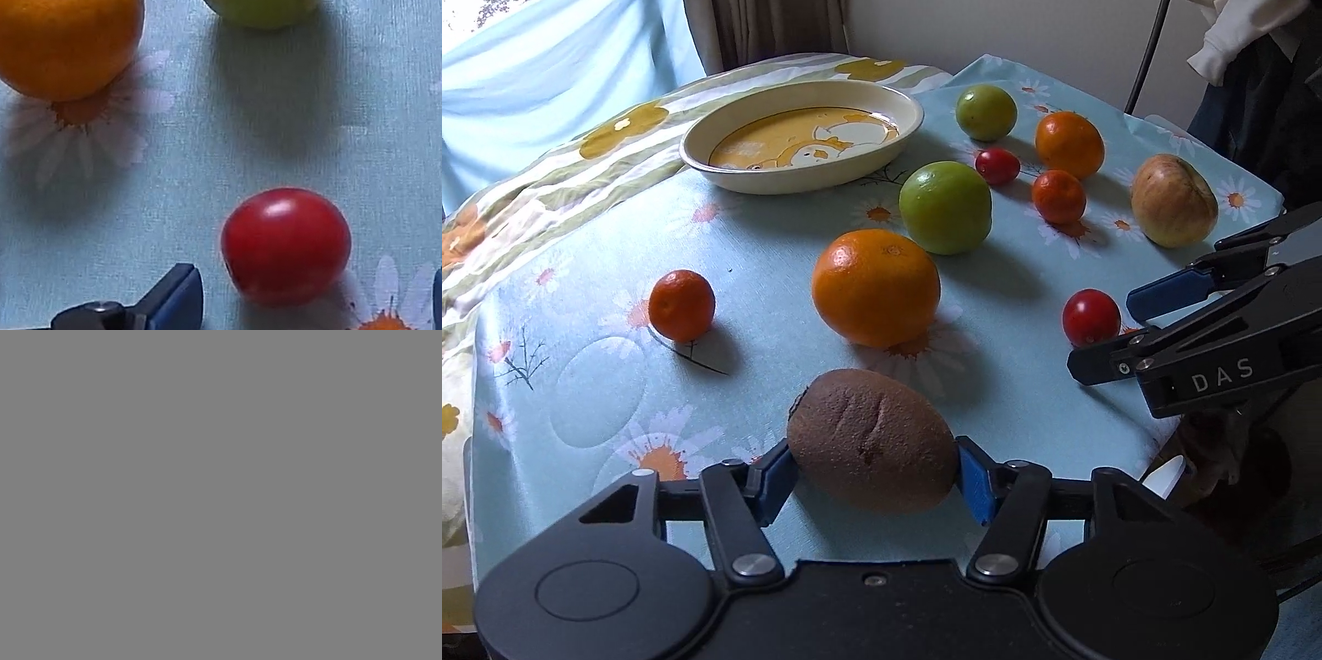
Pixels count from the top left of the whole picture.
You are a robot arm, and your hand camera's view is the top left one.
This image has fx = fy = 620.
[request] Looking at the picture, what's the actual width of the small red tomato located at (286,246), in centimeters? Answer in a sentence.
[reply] A gripper closing on the small red tomato located at (286,246) needs an opening of about 3.3 cm.
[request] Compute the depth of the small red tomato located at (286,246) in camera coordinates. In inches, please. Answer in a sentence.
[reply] From the viewpoint of this photo, the small red tomato located at (286,246) is 5.9 in away.
